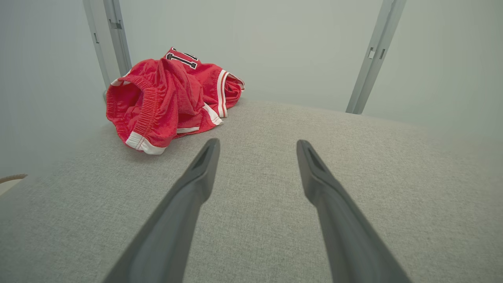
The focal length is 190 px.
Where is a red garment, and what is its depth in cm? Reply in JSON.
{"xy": [169, 102], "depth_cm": 26.6}
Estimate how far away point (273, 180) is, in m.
0.257
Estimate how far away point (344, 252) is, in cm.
5.6
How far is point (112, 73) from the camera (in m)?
0.761
